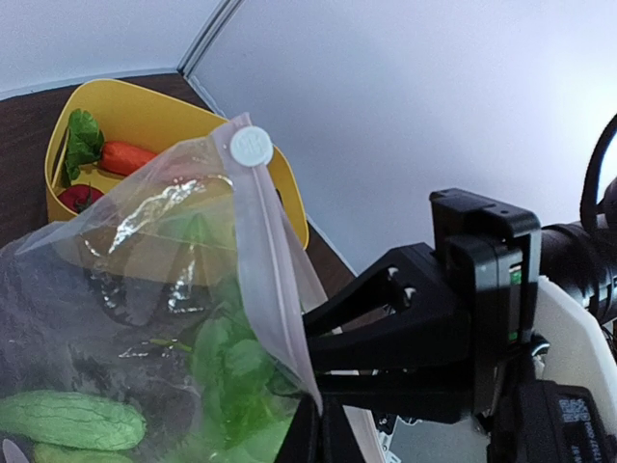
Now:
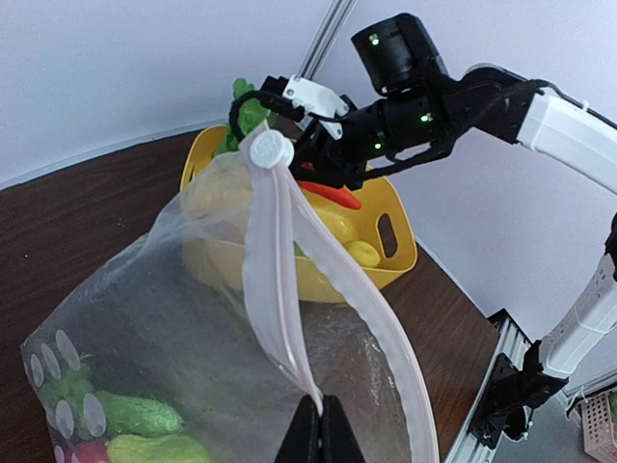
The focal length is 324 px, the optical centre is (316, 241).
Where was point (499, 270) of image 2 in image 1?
hidden
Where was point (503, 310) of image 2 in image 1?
hidden
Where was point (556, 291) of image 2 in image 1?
hidden
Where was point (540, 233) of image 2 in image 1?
hidden
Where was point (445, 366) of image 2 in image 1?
hidden
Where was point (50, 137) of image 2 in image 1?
out of view
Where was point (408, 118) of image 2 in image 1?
moved
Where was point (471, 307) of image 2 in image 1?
hidden
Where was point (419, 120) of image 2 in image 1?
moved
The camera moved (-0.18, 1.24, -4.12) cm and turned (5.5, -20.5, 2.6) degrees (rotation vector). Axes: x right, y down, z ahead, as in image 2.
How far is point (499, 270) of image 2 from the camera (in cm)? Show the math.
Match in image 1: hidden, so can't triangulate
Estimated depth: about 60.5 cm
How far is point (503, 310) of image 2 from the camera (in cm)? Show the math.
Match in image 1: hidden, so can't triangulate
Estimated depth: about 63.0 cm
